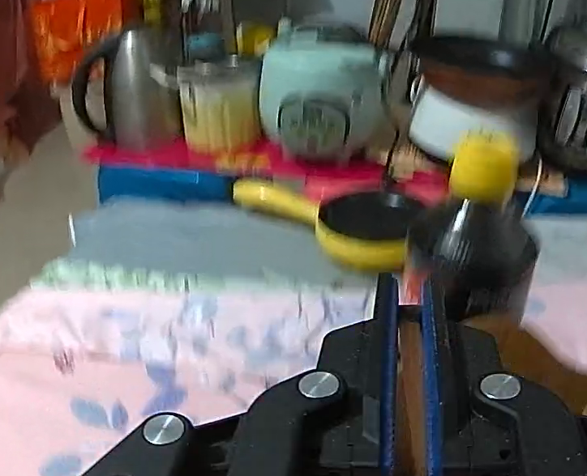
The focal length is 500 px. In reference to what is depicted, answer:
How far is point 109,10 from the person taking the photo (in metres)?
1.63

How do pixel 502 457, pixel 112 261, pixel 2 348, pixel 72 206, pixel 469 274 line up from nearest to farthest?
pixel 502 457 → pixel 469 274 → pixel 2 348 → pixel 112 261 → pixel 72 206

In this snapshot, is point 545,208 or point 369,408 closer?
point 369,408

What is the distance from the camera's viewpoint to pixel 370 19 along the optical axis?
2.15 m

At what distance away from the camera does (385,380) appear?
8.6 cm

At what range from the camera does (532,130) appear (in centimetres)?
75.6

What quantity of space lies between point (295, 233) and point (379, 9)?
1.75 meters

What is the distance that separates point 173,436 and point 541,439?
57mm

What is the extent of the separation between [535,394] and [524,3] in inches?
88.07

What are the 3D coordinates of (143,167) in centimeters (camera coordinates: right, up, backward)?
(-27.1, 11.6, -86.2)

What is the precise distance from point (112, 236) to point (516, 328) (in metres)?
0.60

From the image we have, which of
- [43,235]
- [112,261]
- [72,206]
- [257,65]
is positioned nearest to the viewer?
[112,261]

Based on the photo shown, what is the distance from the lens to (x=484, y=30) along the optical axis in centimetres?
193.7

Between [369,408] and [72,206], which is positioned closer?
[369,408]

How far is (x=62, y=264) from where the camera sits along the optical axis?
24.48 inches

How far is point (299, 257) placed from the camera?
637mm

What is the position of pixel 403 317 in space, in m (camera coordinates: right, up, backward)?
(0.028, -0.021, -0.127)

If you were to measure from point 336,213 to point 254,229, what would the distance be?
12.4 cm

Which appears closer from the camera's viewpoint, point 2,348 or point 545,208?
point 2,348

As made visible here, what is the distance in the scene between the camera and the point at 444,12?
75.78 inches

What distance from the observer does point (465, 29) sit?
6.399ft

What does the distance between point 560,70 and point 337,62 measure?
1.257 ft

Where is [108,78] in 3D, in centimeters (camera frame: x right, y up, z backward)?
(-36.0, 27.9, -86.1)
